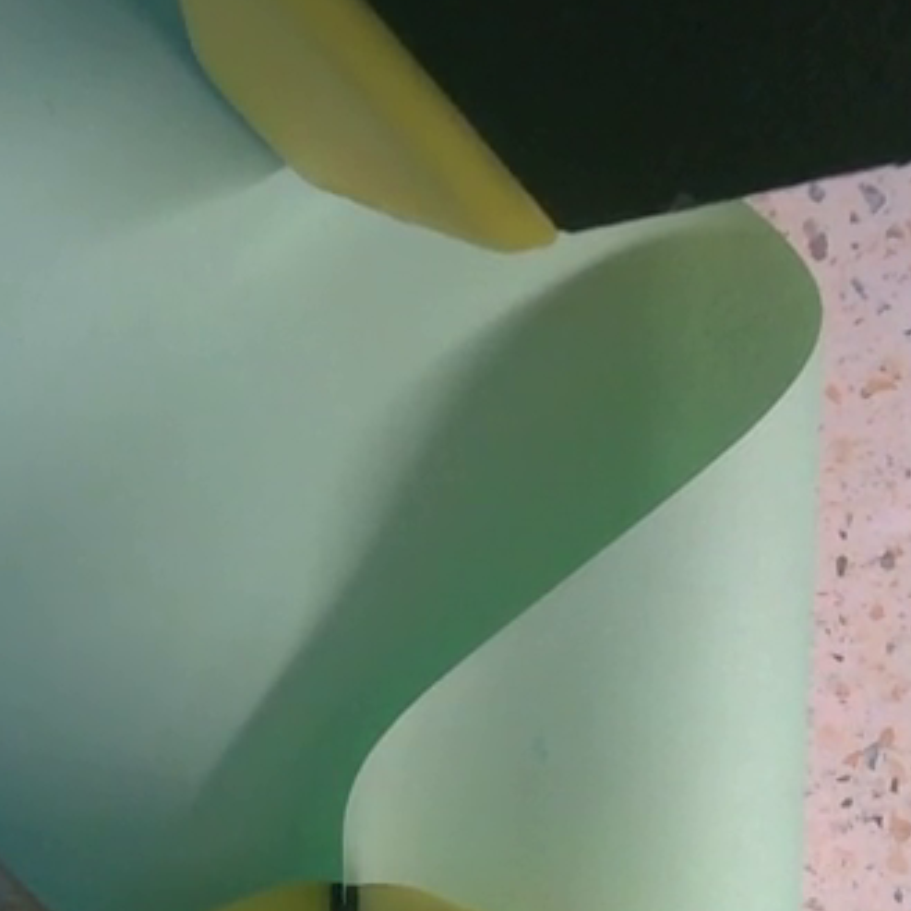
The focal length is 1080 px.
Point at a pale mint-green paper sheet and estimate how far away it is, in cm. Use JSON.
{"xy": [170, 485], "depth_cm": 9.9}
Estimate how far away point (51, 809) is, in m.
0.095
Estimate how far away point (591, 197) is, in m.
0.064
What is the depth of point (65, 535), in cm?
9.6
